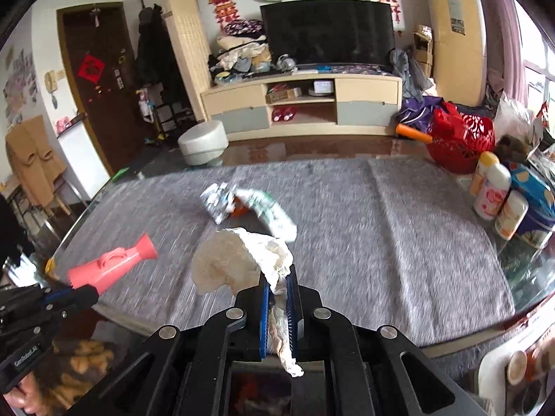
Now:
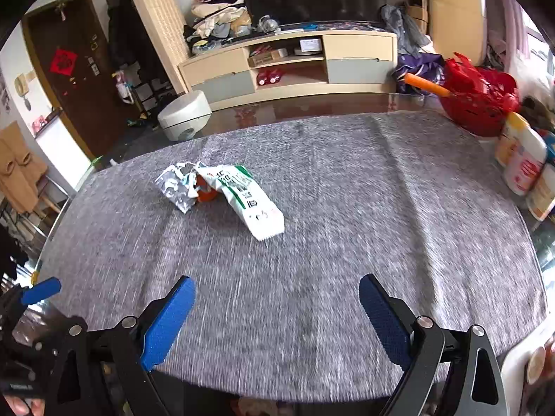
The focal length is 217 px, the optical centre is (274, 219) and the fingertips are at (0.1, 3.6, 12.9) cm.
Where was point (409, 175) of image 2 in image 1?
[389, 206]
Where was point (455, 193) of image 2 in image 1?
[426, 219]
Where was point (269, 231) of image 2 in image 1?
[286, 238]
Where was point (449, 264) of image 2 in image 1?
[415, 267]
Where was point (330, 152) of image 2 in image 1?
[331, 188]
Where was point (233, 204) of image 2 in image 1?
[261, 218]
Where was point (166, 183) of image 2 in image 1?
[208, 199]
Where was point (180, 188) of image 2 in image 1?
[219, 204]
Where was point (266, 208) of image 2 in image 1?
[285, 222]
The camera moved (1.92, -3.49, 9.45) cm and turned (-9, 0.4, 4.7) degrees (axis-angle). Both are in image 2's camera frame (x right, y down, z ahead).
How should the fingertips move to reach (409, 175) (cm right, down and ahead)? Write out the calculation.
In image 1: (389, 206)
Lens distortion: too large to triangulate
Estimated depth ≈ 23.6 cm
Right of the camera ≈ 17.4 cm
Down from the camera ≈ -5.7 cm
From the fingertips = (right, down, depth) - fingertips = (17.4, -5.7, 23.6) - (0.1, 3.6, 12.9) = (17.3, -9.3, 10.7) cm
Between the fingers? no
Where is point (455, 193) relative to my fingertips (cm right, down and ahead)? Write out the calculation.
In image 1: (426, 219)
Lens distortion: too large to triangulate
Estimated depth ≈ 20.4 cm
Right of the camera ≈ 23.3 cm
Down from the camera ≈ -3.3 cm
From the fingertips = (right, down, depth) - fingertips = (23.3, -3.3, 20.4) - (0.1, 3.6, 12.9) = (23.2, -6.9, 7.5) cm
Between the fingers? no
